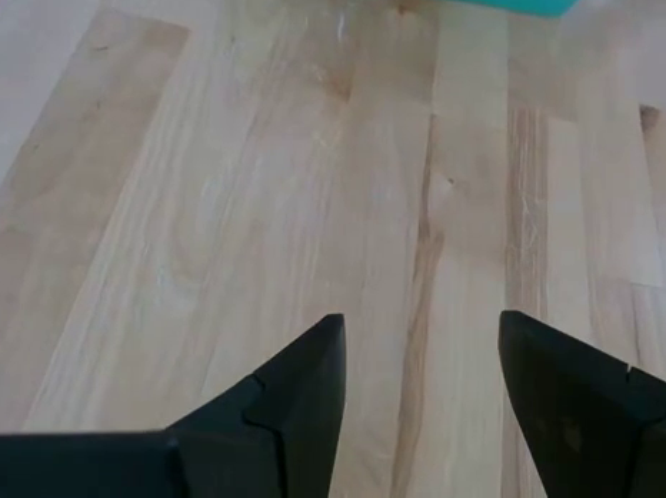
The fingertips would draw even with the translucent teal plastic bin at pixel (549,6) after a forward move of 252mm.
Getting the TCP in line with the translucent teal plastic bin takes 106mm to the right and 102mm up.
